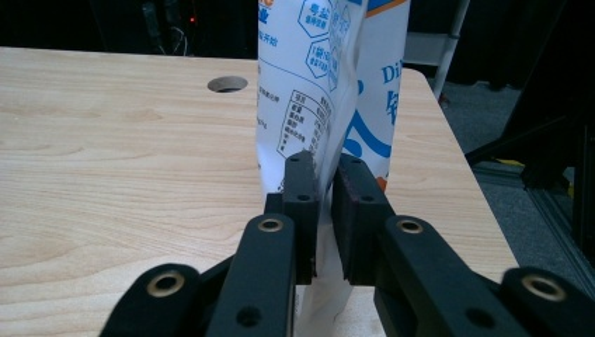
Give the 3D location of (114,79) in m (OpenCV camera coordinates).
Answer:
(-0.232, -0.113, 0.386)

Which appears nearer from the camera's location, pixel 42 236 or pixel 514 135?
pixel 42 236

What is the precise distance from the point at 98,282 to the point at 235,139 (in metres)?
0.154

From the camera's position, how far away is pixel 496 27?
1.522 metres

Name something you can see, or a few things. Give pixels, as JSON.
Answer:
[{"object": "bag", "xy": [330, 84]}]

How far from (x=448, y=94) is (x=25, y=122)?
5.959ft

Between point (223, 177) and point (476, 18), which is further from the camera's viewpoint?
point (476, 18)

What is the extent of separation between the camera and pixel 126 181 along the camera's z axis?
23.9 cm

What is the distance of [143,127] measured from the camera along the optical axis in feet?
0.983

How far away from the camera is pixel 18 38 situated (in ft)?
3.611

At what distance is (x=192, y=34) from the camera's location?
1.676 metres

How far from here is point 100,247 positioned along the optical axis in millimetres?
192

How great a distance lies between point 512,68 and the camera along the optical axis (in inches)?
63.98

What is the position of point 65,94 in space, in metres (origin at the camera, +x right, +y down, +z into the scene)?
(-0.271, -0.086, 0.353)

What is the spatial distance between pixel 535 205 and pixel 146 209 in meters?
1.312

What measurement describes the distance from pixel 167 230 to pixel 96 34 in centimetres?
142.3

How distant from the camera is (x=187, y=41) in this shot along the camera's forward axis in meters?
1.703

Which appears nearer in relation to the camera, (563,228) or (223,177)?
(223,177)
